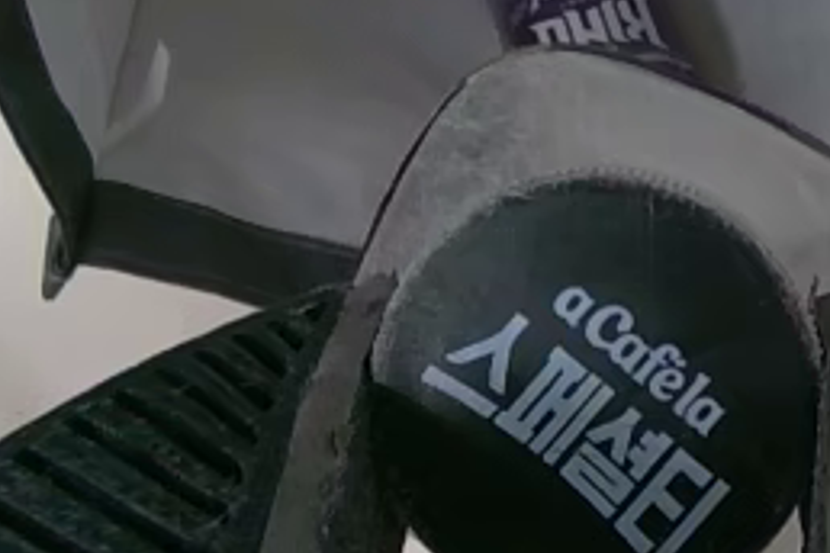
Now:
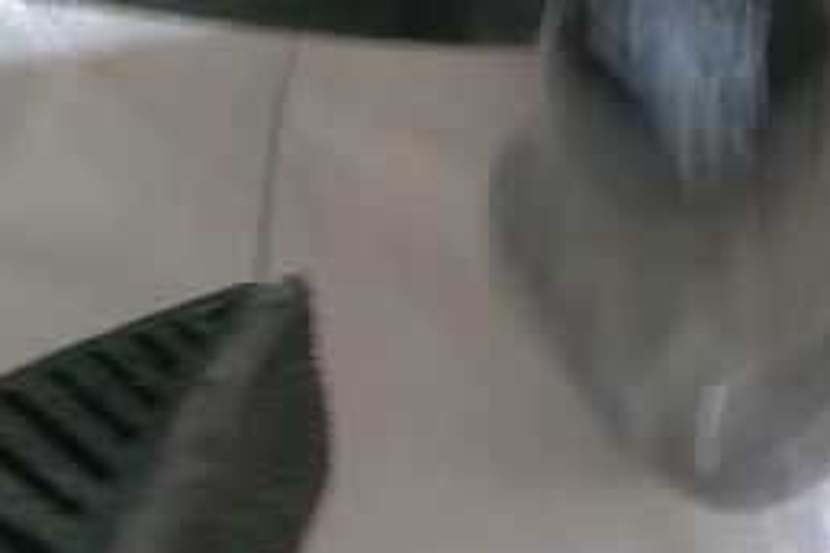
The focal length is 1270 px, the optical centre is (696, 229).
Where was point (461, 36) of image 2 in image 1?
out of view
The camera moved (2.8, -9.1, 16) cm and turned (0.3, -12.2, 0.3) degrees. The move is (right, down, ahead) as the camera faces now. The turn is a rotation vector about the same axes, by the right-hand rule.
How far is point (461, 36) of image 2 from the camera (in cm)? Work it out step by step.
Match in image 1: out of view, so can't triangulate
Estimated depth ≈ 9.8 cm
